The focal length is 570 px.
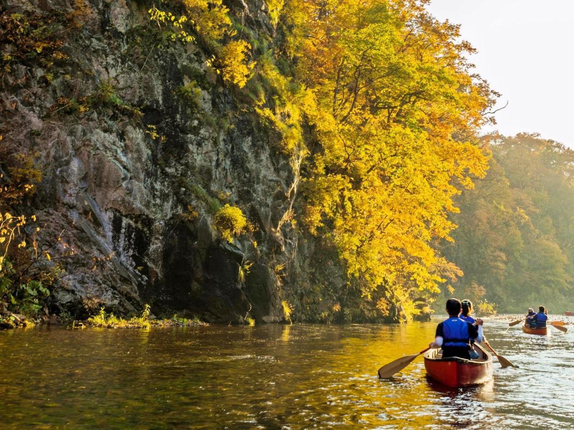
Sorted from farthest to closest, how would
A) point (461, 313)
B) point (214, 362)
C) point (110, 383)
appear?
point (461, 313) > point (214, 362) > point (110, 383)

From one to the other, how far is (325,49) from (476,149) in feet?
36.3

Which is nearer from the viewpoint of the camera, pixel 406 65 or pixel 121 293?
pixel 121 293

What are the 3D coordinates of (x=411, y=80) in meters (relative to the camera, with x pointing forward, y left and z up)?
(31.48, -6.88, 7.44)

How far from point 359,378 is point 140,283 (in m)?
11.5

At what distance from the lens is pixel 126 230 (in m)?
20.1

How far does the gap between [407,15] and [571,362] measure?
1048 inches

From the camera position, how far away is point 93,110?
65.9 ft

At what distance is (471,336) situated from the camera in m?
10.9

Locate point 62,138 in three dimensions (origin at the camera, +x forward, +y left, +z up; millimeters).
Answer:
(18984, 7479, 2557)

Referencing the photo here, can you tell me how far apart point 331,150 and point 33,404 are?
25.0m

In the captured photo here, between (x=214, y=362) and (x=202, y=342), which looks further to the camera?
(x=202, y=342)

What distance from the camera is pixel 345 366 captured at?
482 inches

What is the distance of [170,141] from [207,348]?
35.0 ft

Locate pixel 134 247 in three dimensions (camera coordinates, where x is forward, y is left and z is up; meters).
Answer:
(20.19, 5.40, -1.14)

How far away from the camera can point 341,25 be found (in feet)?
106

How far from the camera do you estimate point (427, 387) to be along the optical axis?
1024 cm

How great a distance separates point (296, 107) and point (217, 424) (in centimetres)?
2398

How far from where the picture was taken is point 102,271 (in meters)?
18.7

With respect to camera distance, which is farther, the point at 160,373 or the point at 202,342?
the point at 202,342

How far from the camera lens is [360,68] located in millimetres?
31156

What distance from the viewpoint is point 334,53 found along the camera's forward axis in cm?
3266

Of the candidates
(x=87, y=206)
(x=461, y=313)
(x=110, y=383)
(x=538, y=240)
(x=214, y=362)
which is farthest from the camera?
(x=538, y=240)
